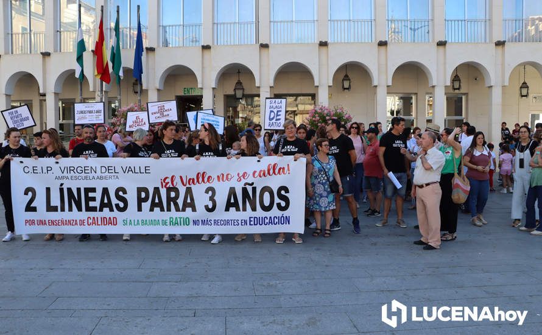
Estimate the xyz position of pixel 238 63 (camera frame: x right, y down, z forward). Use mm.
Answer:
(-1417, -4542, 19266)

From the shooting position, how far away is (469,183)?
8211mm

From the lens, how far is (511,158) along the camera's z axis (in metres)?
13.2

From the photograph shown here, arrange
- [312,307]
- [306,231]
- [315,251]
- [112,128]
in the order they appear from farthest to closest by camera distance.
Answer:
1. [112,128]
2. [306,231]
3. [315,251]
4. [312,307]

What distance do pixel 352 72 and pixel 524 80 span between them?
828cm

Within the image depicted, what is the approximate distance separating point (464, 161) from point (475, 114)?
564 inches

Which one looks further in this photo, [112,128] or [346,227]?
[112,128]

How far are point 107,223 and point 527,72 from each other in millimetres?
21508

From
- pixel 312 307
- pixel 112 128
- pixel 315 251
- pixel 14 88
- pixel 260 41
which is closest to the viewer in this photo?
pixel 312 307

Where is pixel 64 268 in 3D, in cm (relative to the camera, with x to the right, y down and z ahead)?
(-273, 133, 586)

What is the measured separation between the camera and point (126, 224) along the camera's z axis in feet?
23.7

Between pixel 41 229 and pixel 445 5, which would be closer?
pixel 41 229

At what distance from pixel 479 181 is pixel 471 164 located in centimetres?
39

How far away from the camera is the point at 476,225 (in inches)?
340

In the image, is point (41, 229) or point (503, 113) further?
point (503, 113)

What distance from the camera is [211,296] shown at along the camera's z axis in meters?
4.80

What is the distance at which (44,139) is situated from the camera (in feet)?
24.4

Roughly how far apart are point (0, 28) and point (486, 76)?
22080mm

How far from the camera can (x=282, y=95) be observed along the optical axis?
2172 centimetres

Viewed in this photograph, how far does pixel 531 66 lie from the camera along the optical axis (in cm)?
2133

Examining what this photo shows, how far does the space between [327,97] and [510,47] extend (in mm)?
8262

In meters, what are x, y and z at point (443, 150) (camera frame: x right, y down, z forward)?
(2.99, -0.30, 7.67)

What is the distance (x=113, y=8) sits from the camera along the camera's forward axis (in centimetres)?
2048
